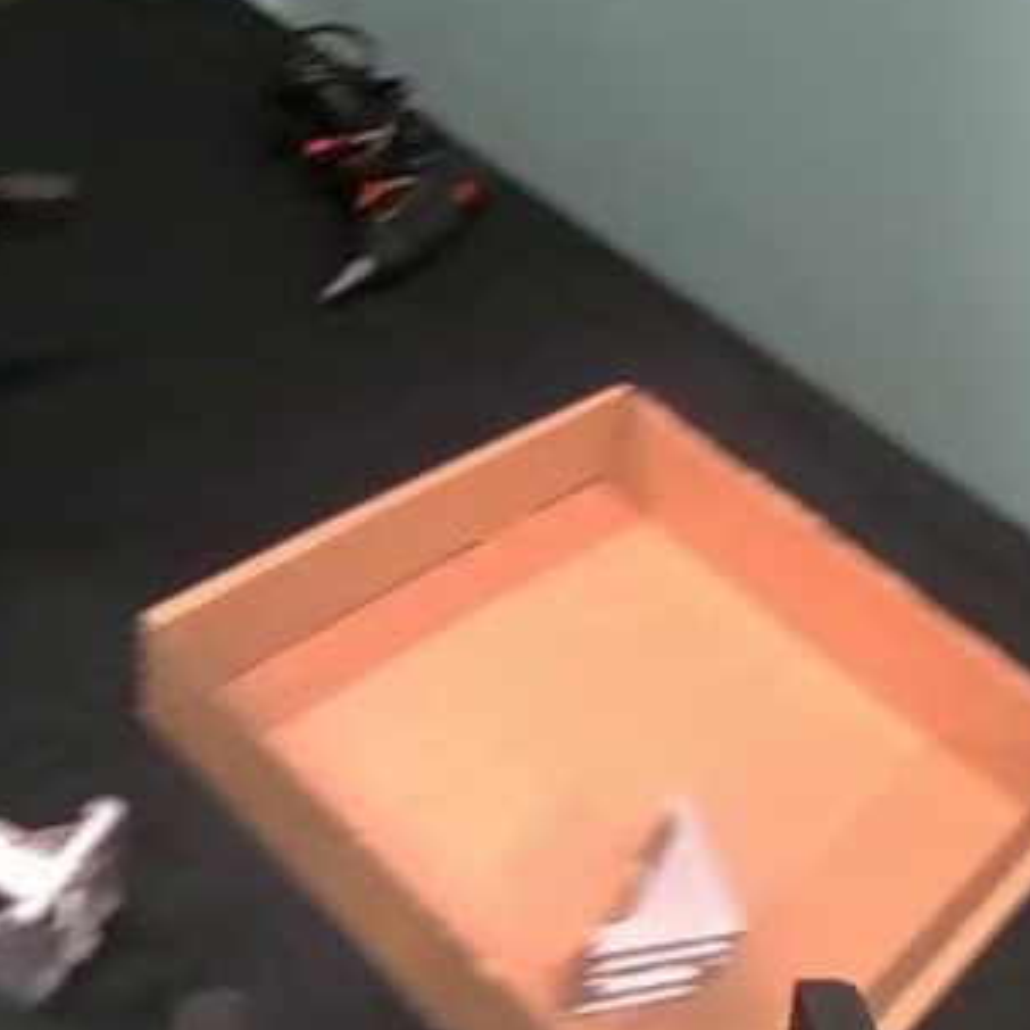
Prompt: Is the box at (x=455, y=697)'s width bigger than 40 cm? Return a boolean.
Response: false

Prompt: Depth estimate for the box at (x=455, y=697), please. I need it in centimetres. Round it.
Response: 40 cm

